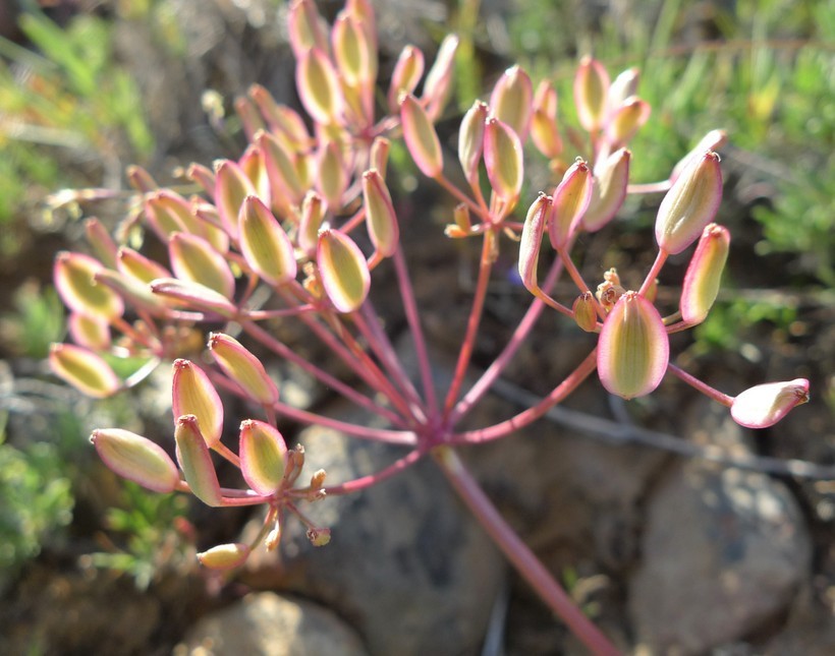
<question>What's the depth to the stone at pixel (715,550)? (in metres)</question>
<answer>0.342</answer>
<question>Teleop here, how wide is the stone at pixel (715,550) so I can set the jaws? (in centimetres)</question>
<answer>4.8</answer>
